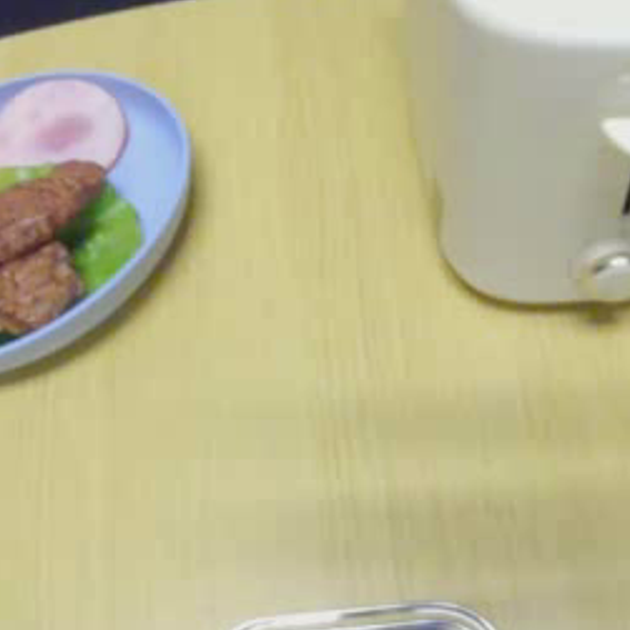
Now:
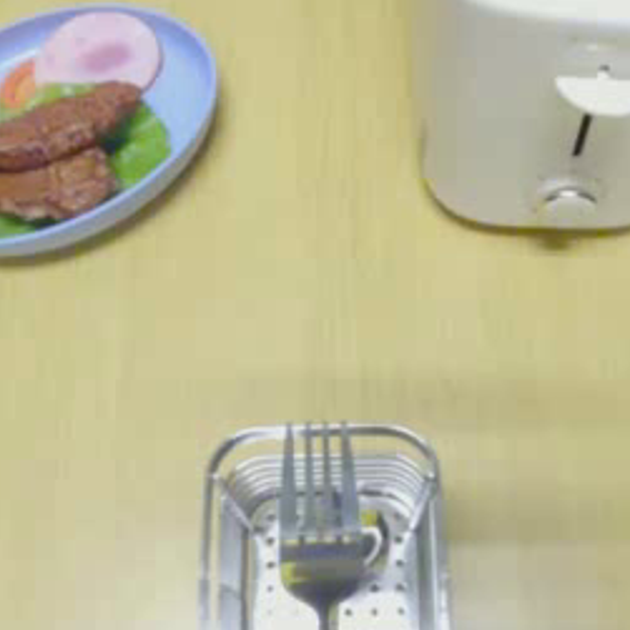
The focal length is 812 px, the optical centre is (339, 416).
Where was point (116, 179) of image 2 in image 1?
[81, 279]
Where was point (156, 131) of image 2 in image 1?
[125, 217]
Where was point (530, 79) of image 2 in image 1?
[567, 122]
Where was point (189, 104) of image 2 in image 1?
[161, 182]
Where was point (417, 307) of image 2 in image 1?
[448, 407]
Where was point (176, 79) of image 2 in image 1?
[145, 153]
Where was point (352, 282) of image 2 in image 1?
[368, 382]
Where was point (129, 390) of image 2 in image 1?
[116, 528]
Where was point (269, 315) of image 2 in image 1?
[273, 428]
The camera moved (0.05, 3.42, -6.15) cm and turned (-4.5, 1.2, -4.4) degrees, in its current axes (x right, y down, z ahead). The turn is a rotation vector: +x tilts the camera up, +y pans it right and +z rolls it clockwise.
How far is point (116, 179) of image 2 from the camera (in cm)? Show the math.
Match in image 1: (81, 279)
Lens distortion: too large to triangulate
Depth by eye ≈ 40.3 cm
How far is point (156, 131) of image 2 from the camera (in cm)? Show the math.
Match in image 1: (125, 217)
Lens distortion: too large to triangulate
Depth by eye ≈ 43.1 cm
